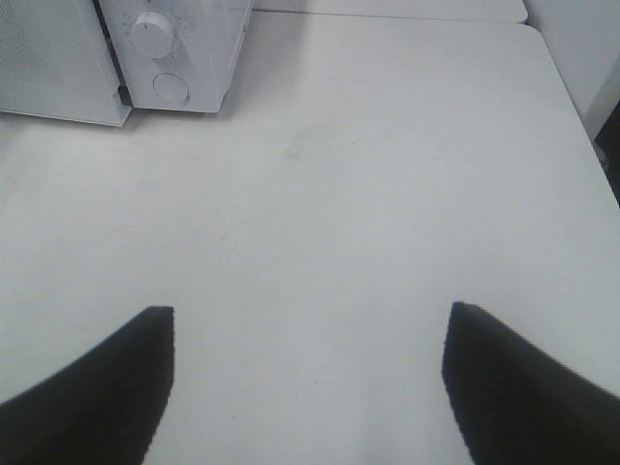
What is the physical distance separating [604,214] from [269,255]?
31.6 centimetres

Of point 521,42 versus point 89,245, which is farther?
point 521,42

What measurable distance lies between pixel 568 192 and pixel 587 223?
38mm

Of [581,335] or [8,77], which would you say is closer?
[581,335]

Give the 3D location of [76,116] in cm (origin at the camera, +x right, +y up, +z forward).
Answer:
(-25.3, 10.5, 52.7)

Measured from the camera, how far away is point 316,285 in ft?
1.32

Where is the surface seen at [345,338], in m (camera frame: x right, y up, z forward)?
(0.027, -0.096, 0.373)

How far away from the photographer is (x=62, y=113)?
528mm

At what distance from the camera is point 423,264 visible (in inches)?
16.43

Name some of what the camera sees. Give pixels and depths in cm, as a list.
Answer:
- microwave (184, 38): 44.8 cm

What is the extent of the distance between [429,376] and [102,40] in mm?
413

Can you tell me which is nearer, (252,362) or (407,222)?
(252,362)

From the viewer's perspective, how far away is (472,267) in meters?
0.42

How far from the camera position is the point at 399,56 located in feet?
2.02

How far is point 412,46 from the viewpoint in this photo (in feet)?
2.07

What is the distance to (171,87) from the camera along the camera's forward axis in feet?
1.61

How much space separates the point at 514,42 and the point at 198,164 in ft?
1.46

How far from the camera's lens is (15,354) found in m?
0.36
